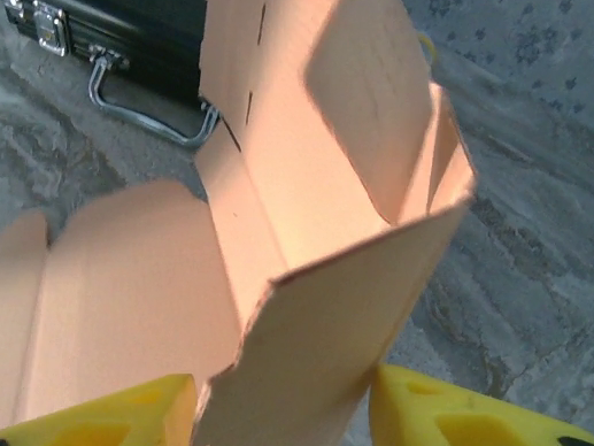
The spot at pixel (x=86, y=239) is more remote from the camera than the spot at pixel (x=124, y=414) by 214 millimetres.
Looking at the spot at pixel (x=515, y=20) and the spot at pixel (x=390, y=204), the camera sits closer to the spot at pixel (x=390, y=204).
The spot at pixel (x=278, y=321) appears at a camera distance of 67 millimetres.
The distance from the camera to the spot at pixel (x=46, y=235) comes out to 280 millimetres.
